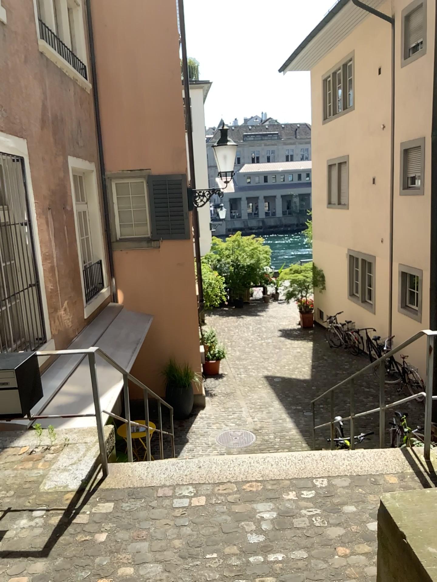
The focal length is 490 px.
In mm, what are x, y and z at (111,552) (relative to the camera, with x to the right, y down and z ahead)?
(-569, 1391, 2568)

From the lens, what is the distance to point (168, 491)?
3.05 metres

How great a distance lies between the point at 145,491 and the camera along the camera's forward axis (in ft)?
10.0

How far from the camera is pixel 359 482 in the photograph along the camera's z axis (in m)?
3.06

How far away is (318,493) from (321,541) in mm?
431

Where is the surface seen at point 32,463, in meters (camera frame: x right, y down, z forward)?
(-1.34, 1.25, 3.47)

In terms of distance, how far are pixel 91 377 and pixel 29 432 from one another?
1.22 metres

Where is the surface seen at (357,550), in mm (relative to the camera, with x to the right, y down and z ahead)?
(697, 1319, 2457)

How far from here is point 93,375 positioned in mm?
3201

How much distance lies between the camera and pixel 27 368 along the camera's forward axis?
2.96m

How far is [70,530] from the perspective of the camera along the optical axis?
8.95 feet

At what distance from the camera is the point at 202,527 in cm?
271

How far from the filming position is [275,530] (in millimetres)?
2658

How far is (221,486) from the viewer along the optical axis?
3078mm
